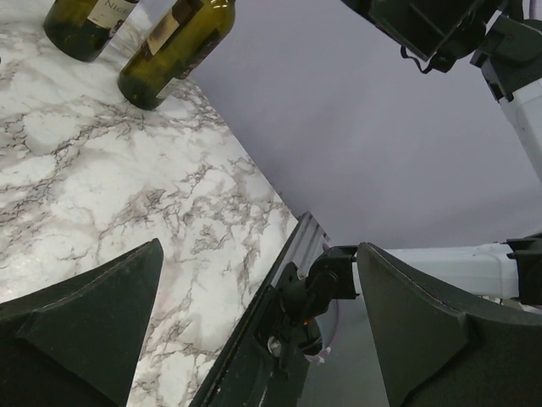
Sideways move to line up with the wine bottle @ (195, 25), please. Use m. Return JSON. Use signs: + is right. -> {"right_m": -0.098}
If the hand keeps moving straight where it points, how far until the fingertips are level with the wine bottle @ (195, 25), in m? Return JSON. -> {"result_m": 0.389}
